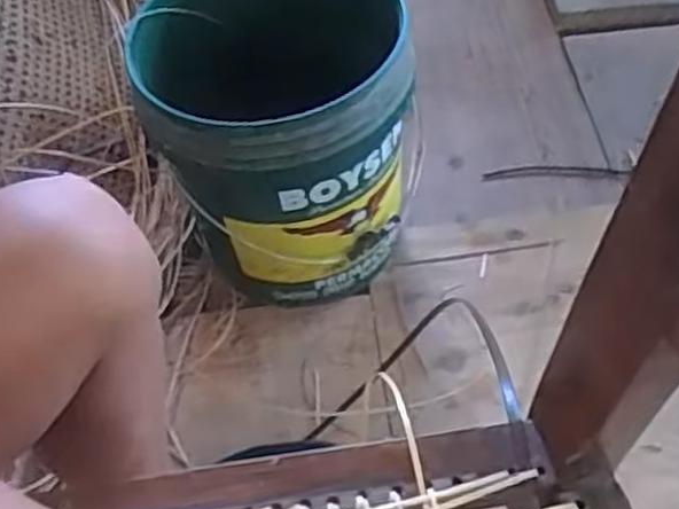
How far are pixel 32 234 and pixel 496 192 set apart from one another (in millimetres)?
760

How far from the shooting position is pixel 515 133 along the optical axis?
1.168m

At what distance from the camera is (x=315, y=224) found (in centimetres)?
88.9

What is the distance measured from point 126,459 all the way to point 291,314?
484 mm

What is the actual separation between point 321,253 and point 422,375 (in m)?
0.191

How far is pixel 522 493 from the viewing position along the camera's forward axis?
46.1cm

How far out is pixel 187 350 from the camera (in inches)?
38.86

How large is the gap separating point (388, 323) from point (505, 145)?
13.23 inches

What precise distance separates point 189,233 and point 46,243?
2.017ft

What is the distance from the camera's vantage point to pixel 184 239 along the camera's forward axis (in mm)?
1064

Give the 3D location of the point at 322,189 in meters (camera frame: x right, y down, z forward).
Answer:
(-0.017, -0.066, 0.846)

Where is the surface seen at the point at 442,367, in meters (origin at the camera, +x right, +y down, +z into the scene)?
(0.117, 0.128, 0.979)

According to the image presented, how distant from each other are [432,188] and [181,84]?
0.364m

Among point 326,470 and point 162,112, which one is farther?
point 162,112

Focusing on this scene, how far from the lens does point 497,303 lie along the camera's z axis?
3.333 ft

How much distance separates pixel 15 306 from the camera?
1.503 ft

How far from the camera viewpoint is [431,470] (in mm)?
469

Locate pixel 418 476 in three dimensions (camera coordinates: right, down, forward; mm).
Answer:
(42, 120, 466)

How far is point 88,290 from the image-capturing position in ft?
1.543
